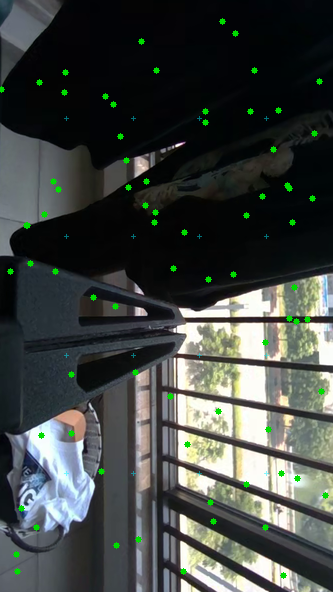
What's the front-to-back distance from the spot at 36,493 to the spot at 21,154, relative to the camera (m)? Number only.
0.46
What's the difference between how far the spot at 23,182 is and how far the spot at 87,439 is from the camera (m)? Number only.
0.26
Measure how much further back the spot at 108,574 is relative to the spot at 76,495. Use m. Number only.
0.40
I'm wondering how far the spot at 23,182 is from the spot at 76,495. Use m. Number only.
1.14
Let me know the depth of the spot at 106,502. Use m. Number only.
1.35
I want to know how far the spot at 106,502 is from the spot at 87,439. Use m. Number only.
0.53
